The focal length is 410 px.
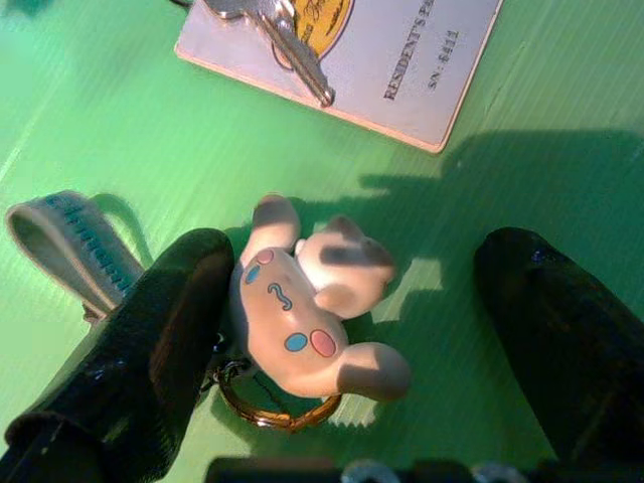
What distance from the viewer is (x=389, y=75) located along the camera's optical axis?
10.5 cm

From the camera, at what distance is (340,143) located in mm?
111

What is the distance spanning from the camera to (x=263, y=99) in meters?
0.114

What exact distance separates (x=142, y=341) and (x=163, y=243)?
5.9 centimetres

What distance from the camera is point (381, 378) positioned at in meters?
0.081

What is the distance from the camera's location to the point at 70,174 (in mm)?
123

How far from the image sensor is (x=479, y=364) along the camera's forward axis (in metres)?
0.102

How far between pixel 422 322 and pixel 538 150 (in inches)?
2.14

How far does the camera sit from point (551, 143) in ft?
0.349

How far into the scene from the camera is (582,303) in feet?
0.223

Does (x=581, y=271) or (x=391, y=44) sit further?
(x=391, y=44)

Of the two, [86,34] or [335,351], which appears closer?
[335,351]

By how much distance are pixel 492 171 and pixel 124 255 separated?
95mm

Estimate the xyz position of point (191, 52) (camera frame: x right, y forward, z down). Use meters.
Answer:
(-0.037, 0.115, -0.052)

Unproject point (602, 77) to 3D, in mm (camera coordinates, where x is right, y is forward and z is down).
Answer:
(72, 105, -41)

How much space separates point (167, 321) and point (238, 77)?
7.4 cm

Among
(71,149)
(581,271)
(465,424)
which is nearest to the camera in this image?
(581,271)

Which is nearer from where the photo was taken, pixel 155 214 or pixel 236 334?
pixel 236 334

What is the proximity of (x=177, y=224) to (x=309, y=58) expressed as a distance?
5.8 centimetres

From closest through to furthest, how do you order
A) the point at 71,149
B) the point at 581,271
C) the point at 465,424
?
the point at 581,271 < the point at 465,424 < the point at 71,149

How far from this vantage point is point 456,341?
0.340ft

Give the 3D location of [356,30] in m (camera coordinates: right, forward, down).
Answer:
(0.008, 0.105, -0.053)

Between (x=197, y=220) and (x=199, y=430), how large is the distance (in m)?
0.056
